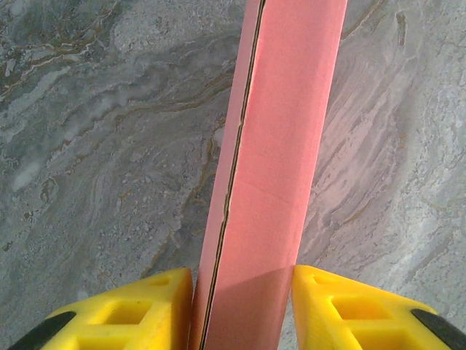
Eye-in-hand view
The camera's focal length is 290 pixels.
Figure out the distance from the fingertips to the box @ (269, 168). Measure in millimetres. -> 40
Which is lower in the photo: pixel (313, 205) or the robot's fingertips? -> the robot's fingertips
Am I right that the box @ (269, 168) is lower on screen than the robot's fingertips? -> no
